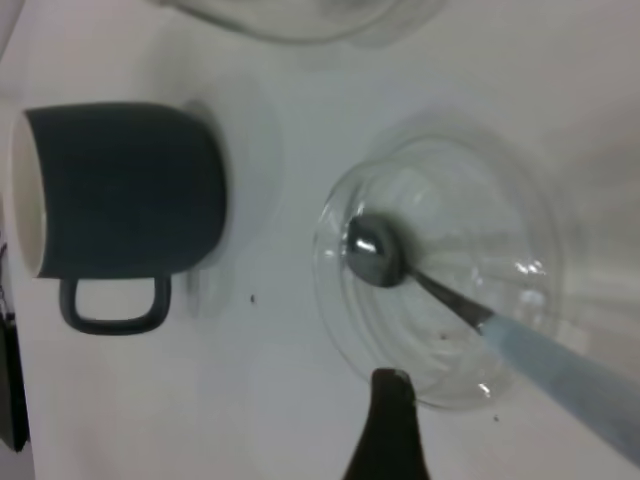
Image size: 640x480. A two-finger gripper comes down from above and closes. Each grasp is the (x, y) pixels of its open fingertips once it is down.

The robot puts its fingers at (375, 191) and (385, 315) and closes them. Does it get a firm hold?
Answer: No

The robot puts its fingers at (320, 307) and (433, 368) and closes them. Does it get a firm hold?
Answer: No

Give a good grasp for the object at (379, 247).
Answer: [[334, 292], [438, 197]]

